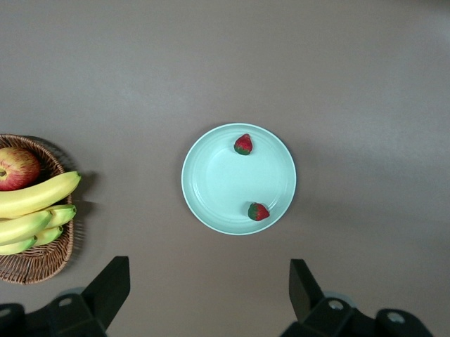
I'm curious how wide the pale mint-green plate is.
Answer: About 19.8 cm.
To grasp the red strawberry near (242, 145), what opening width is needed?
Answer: About 3.1 cm.
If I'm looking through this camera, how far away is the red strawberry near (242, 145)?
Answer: About 45.6 cm.
